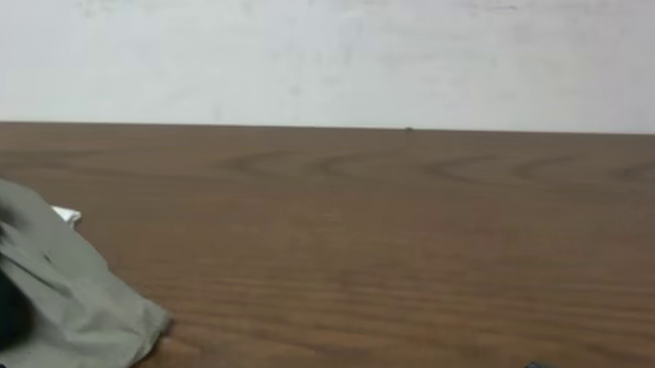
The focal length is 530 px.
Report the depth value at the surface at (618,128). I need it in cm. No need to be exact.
66cm
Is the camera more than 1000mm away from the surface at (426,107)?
no
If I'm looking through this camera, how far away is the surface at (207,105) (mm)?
609mm
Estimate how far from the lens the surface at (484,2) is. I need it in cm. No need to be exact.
58cm
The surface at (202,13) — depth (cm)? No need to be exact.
56cm
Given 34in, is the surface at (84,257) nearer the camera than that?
yes
